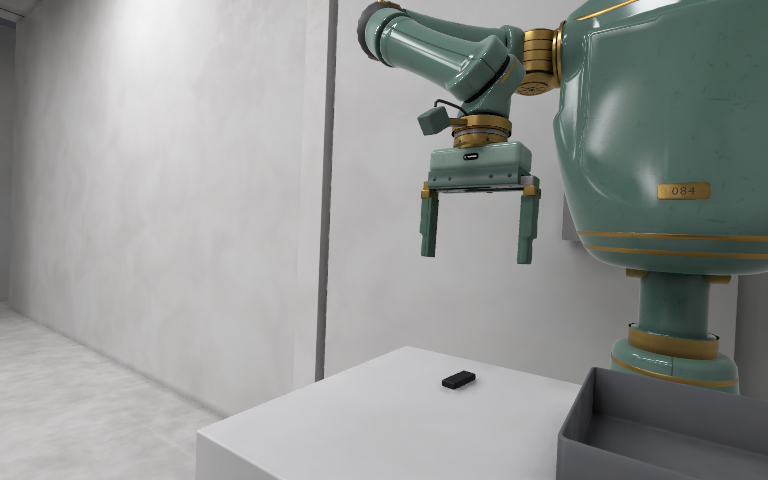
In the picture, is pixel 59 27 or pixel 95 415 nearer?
pixel 95 415

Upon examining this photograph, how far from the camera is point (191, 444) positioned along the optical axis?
1.795 meters

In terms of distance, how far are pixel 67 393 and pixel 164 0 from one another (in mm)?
2458

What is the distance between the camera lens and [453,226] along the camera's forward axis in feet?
4.258

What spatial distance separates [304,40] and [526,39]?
4.301 ft

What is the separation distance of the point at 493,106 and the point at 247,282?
1772mm

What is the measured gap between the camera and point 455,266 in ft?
4.239

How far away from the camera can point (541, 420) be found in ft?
1.256

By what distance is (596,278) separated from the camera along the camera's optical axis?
1.059 meters

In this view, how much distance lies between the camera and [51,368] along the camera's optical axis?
8.708 feet

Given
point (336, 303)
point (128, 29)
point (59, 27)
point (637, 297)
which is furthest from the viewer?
point (59, 27)

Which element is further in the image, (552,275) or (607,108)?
(552,275)

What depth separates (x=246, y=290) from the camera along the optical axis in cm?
197.8

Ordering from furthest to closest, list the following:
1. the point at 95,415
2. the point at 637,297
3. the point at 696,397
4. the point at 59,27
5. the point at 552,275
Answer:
the point at 59,27, the point at 95,415, the point at 552,275, the point at 637,297, the point at 696,397

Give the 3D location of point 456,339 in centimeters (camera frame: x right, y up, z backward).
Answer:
(23.8, -32.7, -128.7)

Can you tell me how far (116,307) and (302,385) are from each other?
1.957 m

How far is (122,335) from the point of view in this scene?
2763mm

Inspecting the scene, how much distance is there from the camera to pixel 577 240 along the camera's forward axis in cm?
100.6

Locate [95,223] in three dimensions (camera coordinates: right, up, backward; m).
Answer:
(-2.246, 0.128, -3.052)

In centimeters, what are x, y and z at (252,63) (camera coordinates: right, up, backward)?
(-66.2, 88.8, -197.2)

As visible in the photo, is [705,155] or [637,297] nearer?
[705,155]

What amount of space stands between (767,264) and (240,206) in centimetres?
195.3

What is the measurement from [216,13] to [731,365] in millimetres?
2570
